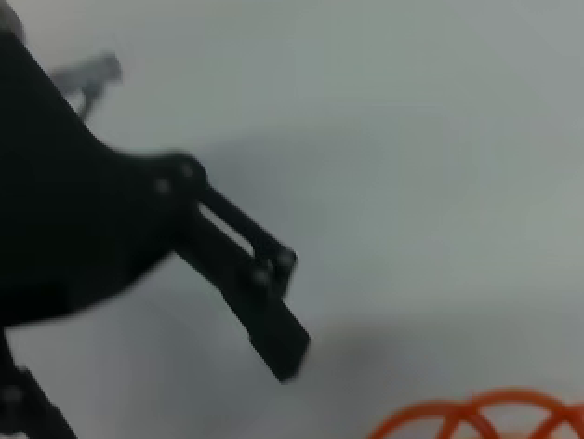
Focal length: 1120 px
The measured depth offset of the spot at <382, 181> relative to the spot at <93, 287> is 6.4 inches.
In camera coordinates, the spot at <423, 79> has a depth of 20.8 inches.
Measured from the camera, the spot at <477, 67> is 20.7 inches away.
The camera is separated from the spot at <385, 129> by 19.7 inches.
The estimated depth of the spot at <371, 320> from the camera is 16.2 inches.
